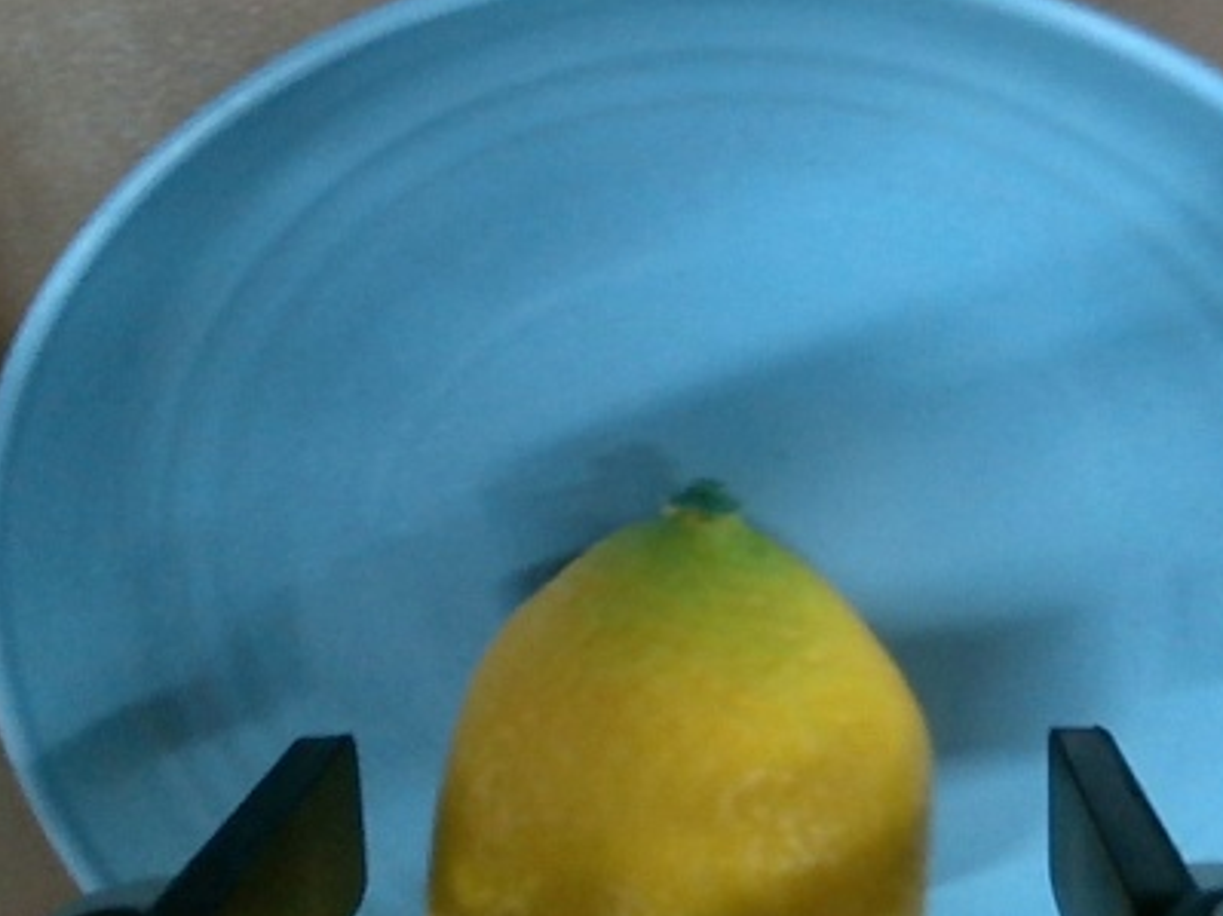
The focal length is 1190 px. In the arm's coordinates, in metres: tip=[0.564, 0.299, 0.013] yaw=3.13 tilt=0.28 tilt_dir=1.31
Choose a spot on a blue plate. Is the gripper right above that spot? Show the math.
Blue plate: pixel (890, 243)
Spot straight below the gripper: (723, 658)
Gap right in the image ≈ 0.024 m
Gap up in the image ≈ 0.070 m
Image right, in the arm's axes = (cos(yaw), sin(yaw)) = (cos(3.13), sin(3.13)) = (-1.000, 0.012)
Image up, in the arm's axes = (-sin(yaw), cos(yaw)) = (-0.012, -1.000)
Move = gap right · image right + gap up · image up = 0.024 · (-1.000, 0.012) + 0.070 · (-0.012, -1.000) = (-0.025, -0.070) m
Target = tip + move = (0.564, 0.299) + (-0.025, -0.070) = (0.539, 0.229) m
Distance to move = √((-0.025)² + (-0.070)²) = 0.074 m
Lined up (within 0.02 m)? 0.074 ≥ 0.02, so no
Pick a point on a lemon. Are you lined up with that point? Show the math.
Lemon: pixel (678, 840)
Spot straight below the gripper: (723, 658)
Gap right in the image ≈ 0.003 m
Gap up in the image ≈ 0.022 m, ignoring height (the point only appears below the landing spot because of the viewpoint)
Image right, in the arm's axes = (cos(yaw), sin(yaw)) = (cos(3.13), sin(3.13)) = (-1.000, 0.012)
Image up, in the arm's axes = (-sin(yaw), cos(yaw)) = (-0.012, -1.000)
Move = gap right · image right + gap up · image up = 0.003 · (-1.000, 0.012) + 0.022 · (-0.012, -1.000) = (-0.003, -0.022) m
Target = tip + move = (0.564, 0.299) + (-0.003, -0.022) = (0.561, 0.277) m
Distance to move = √((-0.003)² + (-0.022)²) = 0.022 m
Lined up (within 0.02 m)? 0.022 ≥ 0.02, so no
